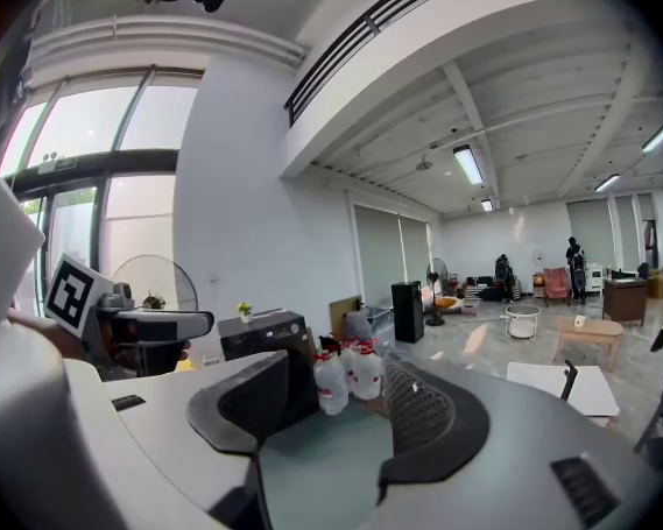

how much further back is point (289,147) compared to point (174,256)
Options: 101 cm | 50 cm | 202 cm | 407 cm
50 cm
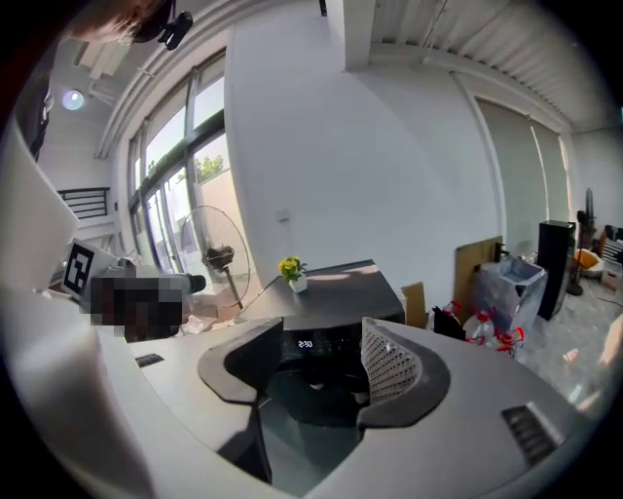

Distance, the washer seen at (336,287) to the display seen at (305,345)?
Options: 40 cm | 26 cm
26 cm
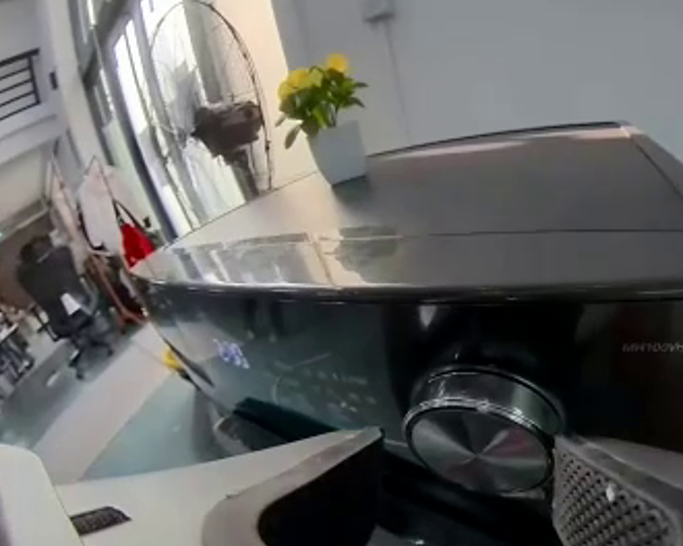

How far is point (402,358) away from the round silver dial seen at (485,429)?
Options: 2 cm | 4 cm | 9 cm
4 cm
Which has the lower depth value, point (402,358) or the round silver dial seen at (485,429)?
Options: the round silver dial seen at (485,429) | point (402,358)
the round silver dial seen at (485,429)
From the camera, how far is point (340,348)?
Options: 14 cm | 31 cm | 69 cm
14 cm
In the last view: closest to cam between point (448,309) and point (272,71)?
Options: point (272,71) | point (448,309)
point (448,309)
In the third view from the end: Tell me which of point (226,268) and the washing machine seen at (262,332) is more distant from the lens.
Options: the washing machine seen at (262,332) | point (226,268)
point (226,268)
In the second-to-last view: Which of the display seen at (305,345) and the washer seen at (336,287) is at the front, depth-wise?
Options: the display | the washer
the display
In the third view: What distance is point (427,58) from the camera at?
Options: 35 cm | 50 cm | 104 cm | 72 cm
72 cm
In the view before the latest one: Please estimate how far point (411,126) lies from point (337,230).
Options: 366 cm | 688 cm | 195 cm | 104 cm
104 cm
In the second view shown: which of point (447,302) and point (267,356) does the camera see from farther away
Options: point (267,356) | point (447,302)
point (447,302)
